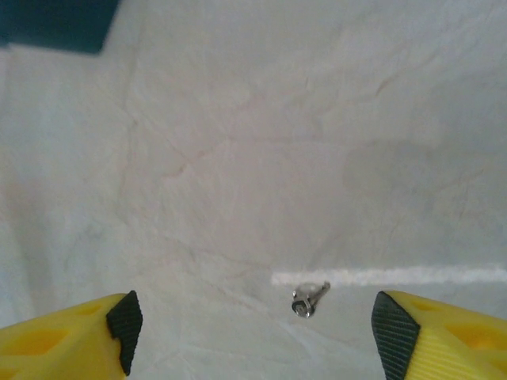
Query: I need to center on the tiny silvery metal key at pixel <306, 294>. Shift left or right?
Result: right
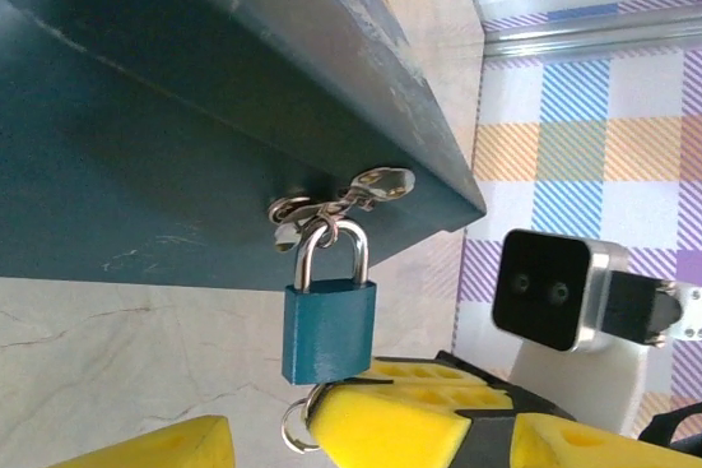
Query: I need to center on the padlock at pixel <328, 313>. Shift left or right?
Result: left
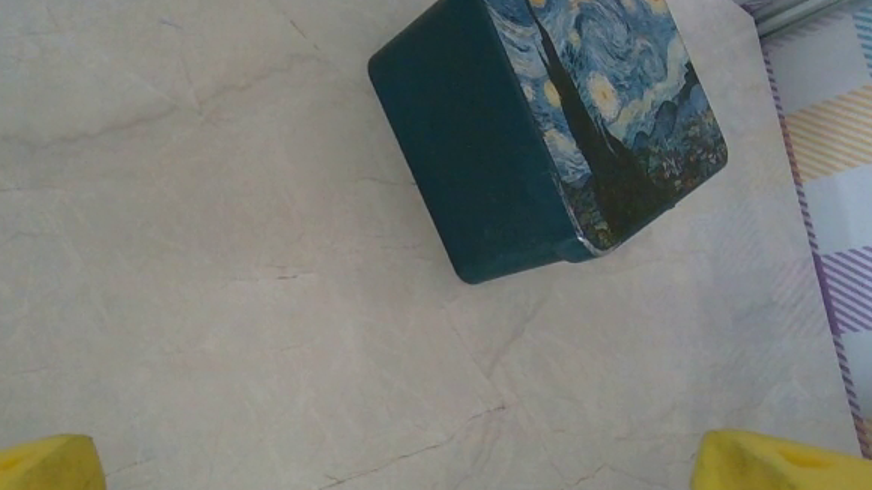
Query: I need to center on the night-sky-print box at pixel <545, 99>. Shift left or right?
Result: right
